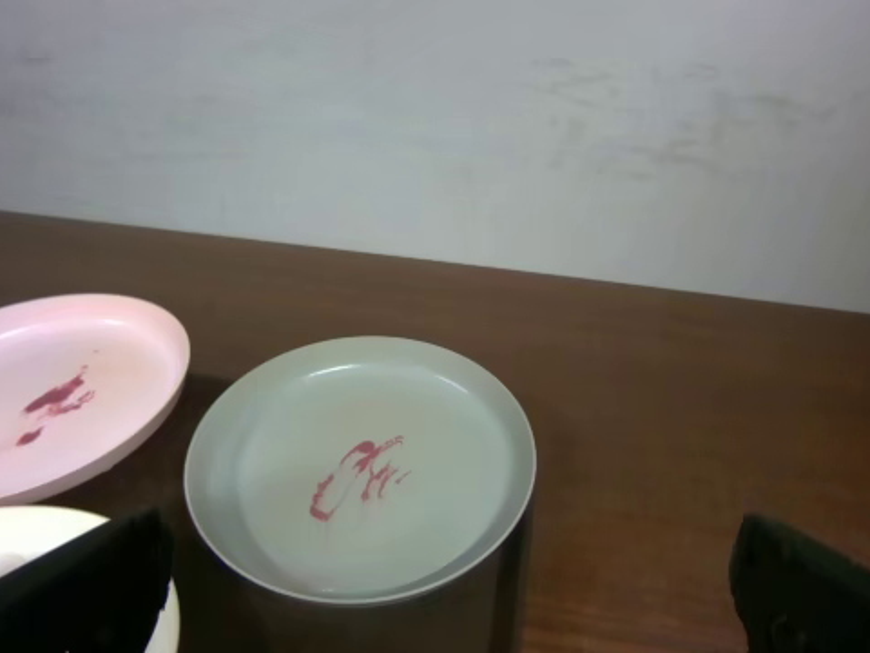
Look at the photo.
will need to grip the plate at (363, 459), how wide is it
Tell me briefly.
roughly 0.185m
